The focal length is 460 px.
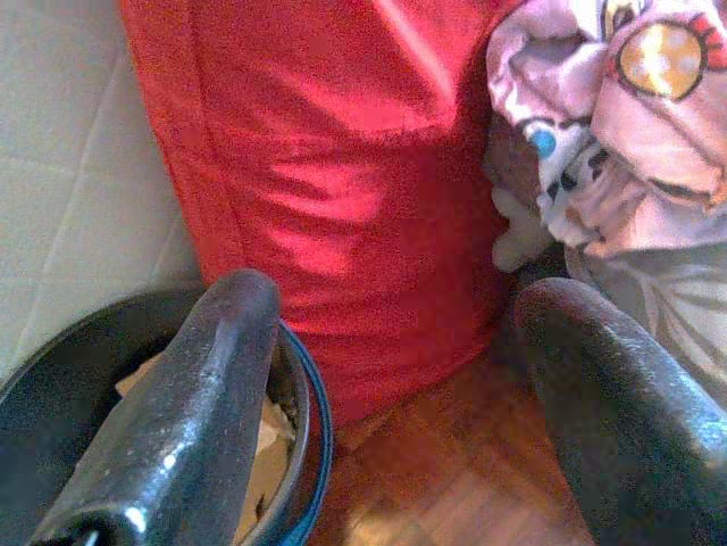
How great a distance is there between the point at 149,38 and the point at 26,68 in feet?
0.453

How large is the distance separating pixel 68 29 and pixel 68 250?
0.638 ft

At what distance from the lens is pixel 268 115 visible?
0.311 metres

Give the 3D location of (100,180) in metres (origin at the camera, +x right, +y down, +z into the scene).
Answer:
(-0.243, -0.086, 0.415)

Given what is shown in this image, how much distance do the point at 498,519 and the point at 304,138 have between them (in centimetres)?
54.8

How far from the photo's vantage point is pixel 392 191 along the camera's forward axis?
17.60 inches

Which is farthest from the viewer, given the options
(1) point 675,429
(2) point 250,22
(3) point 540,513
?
(3) point 540,513

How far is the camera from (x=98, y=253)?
0.451m

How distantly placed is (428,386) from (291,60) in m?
0.564

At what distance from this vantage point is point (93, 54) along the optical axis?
35.7cm

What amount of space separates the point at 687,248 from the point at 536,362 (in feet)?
1.294

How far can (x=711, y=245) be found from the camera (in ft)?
1.270

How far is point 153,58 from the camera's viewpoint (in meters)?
0.278

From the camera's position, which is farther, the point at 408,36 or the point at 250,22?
the point at 408,36

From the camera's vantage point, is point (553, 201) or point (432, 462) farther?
point (432, 462)

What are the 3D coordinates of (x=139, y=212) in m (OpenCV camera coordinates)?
(-0.229, -0.063, 0.459)

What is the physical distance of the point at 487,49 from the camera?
43.6 cm

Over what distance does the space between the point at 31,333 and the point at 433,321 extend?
457 mm

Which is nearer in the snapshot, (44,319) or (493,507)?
(44,319)

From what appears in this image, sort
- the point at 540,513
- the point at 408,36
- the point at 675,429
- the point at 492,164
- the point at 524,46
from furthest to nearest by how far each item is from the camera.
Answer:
1. the point at 540,513
2. the point at 492,164
3. the point at 524,46
4. the point at 408,36
5. the point at 675,429

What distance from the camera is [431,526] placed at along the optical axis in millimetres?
599

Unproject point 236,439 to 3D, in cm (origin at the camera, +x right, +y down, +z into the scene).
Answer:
(-2.0, 2.6, 7.0)

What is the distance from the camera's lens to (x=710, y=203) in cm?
34.2
